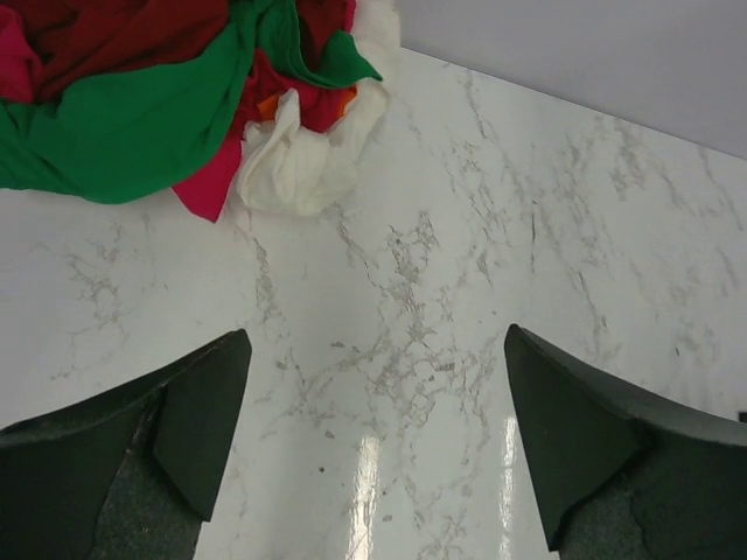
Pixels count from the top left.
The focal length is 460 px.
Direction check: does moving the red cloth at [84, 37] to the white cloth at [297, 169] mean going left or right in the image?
right

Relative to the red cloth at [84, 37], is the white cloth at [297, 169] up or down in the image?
down

